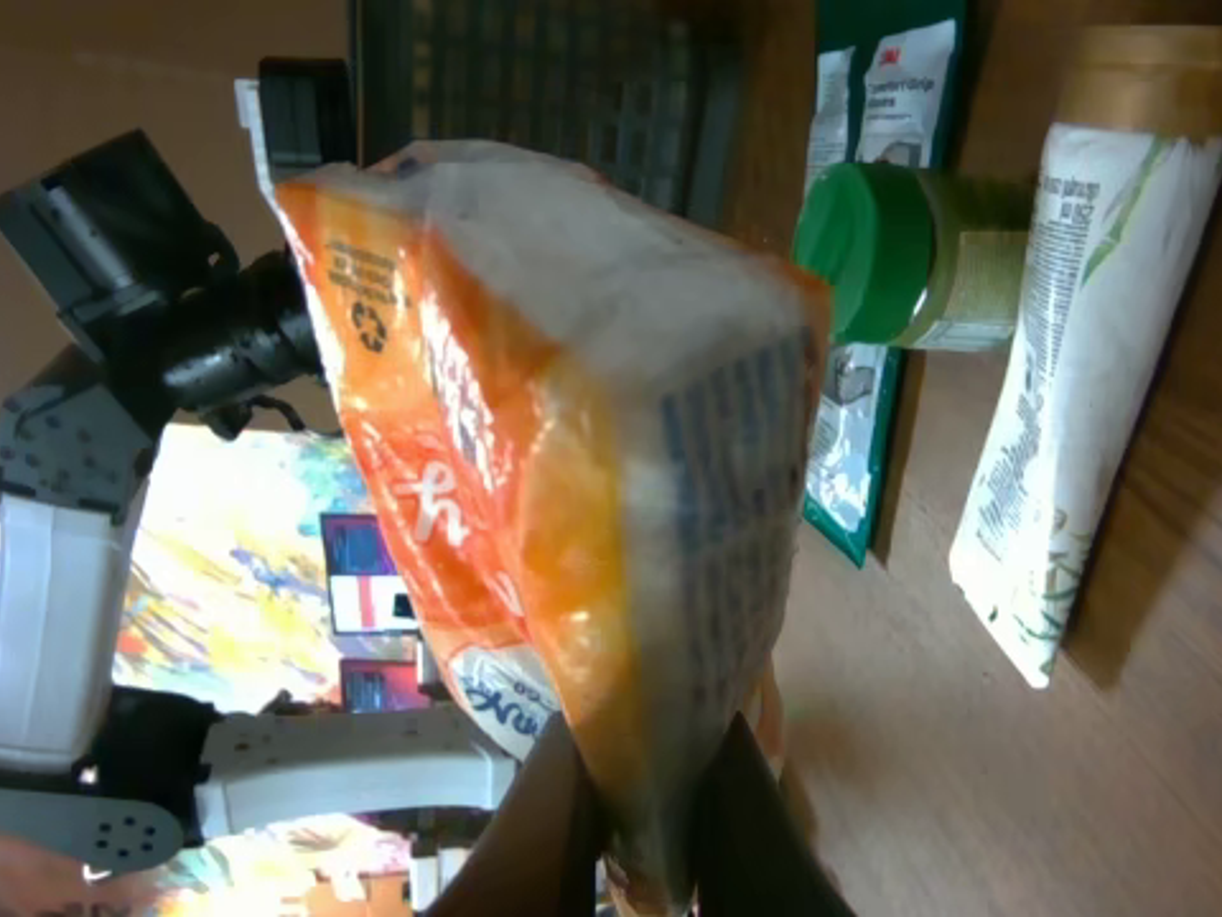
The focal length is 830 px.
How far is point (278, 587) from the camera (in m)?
3.10
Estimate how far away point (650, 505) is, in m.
0.07
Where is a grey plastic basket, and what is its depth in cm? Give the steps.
Position in the image: (586, 80)
Opposite edges: (351, 54), (732, 124)
Apparent size = sqrt((732 - 351)^2 + (124 - 54)^2) = 387 px
Physical size ≈ 27.9 cm
Distance = focal length * physical size / apparent size = 830 * 27.9 / 387 = 59.8 cm
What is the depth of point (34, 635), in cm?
42.8
